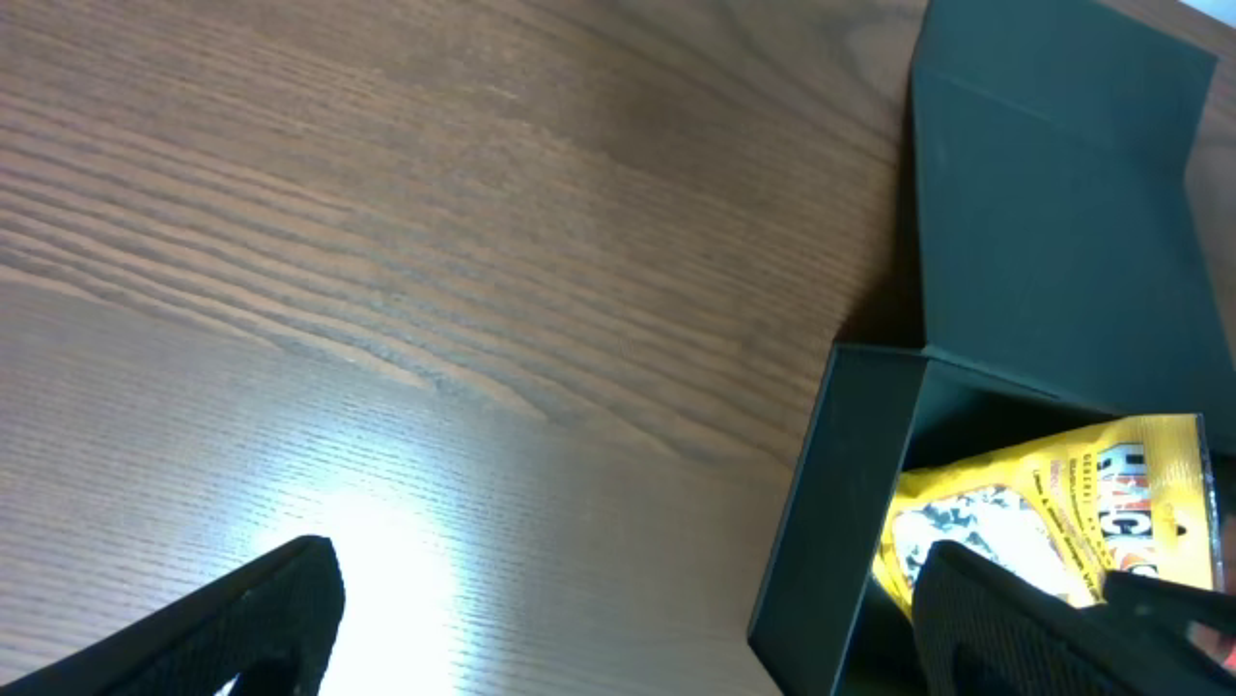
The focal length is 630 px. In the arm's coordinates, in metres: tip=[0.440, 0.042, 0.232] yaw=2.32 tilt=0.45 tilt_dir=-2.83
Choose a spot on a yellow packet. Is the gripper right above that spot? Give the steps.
Yellow packet: pixel (1084, 503)
Going straight down, the gripper lands at: (527, 391)
Offset right in the image ≈ 0.276 m
Offset up in the image ≈ -0.053 m
Image right, in the arm's axes = (cos(yaw), sin(yaw)) = (cos(2.32), sin(2.32)) = (-0.681, 0.732)
Image up, in the arm's axes = (-sin(yaw), cos(yaw)) = (-0.732, -0.681)
Move = offset right · image right + offset up · image up = 0.276 · (-0.681, 0.732) + (-0.053) · (-0.732, -0.681) = (-0.149, 0.238) m
New position = tip + move = (0.440, 0.042) + (-0.149, 0.238) = (0.291, 0.280) m
Length of the move = √((-0.149)² + 0.238²) = 0.281 m
Lined up (within 0.02 m)? 0.281 ≥ 0.02, so no
